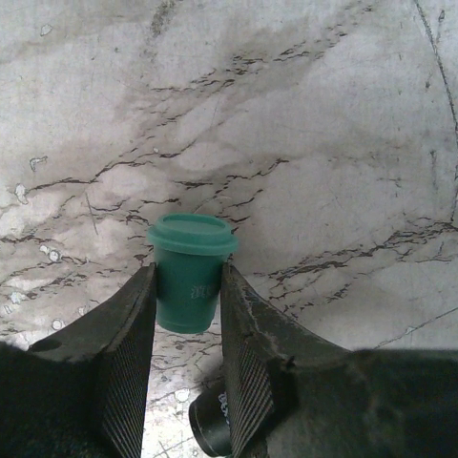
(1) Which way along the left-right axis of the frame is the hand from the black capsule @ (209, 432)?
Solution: left
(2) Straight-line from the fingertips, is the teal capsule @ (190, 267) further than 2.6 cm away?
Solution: no
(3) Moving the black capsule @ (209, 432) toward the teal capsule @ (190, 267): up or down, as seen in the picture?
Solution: up
